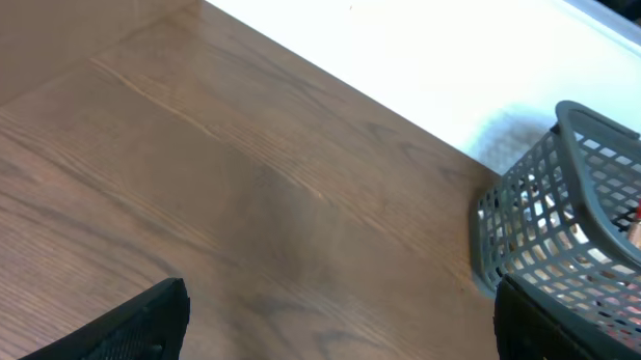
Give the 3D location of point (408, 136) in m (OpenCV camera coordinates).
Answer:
(0.211, -0.105, 0.807)

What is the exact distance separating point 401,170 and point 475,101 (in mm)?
230

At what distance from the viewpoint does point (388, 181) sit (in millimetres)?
701

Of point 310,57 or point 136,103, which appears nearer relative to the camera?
point 136,103

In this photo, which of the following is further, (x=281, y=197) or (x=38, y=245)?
(x=281, y=197)

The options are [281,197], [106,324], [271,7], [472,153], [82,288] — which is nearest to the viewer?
[106,324]

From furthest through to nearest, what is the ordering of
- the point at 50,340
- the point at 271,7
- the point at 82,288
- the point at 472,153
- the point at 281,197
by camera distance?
1. the point at 472,153
2. the point at 271,7
3. the point at 281,197
4. the point at 82,288
5. the point at 50,340

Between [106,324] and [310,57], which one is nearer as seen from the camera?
[106,324]

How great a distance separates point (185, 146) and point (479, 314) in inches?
23.39

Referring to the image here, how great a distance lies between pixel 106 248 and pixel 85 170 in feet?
0.431

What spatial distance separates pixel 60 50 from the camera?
0.556 m

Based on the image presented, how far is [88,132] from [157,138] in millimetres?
100

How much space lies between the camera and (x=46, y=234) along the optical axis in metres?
0.434

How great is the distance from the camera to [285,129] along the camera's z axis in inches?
26.91

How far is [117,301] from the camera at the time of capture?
420 millimetres

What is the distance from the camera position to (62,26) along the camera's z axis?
537mm

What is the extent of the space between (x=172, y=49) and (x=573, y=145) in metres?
0.746

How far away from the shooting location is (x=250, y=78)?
2.407 feet

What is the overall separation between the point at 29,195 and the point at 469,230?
29.55 inches

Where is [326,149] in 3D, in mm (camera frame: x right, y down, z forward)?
(13, -62, 691)

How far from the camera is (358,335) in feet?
1.643

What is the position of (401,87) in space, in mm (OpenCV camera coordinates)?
(190, -217, 789)

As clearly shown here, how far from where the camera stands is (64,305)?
1.311 feet
